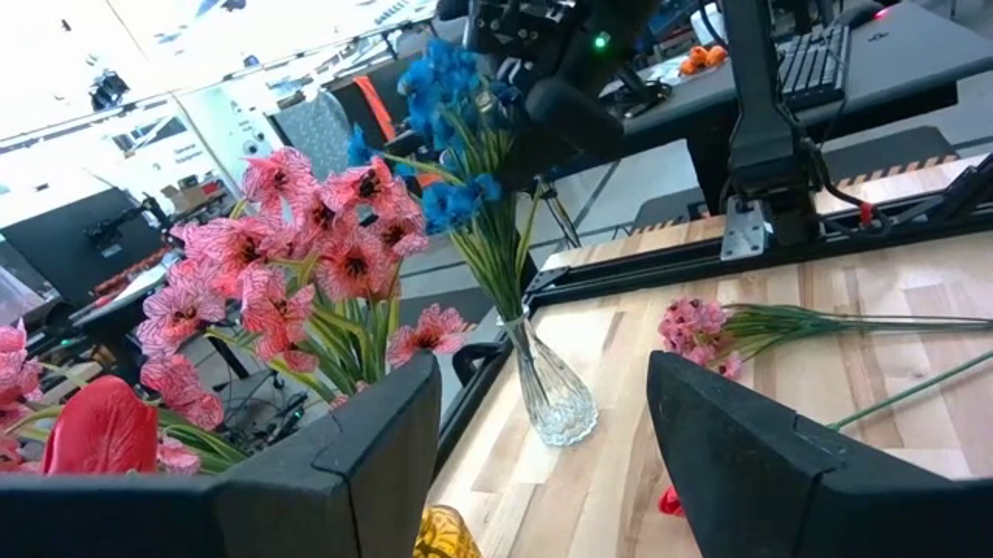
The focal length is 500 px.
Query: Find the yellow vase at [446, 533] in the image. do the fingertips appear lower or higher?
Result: Higher.
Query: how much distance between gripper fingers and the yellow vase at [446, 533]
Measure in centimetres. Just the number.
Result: 31.1
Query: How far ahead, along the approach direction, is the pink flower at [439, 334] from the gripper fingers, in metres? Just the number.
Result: 0.093
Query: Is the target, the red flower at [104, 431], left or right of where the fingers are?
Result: left
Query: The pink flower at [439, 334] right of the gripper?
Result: No.
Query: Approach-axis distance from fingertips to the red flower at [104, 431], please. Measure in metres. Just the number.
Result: 0.041
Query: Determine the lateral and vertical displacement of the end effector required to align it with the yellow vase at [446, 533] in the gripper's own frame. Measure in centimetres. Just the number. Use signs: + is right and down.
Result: -5.1, 24.4
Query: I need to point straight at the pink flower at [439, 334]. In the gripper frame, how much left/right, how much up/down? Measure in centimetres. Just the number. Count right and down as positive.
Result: -3.6, 3.6
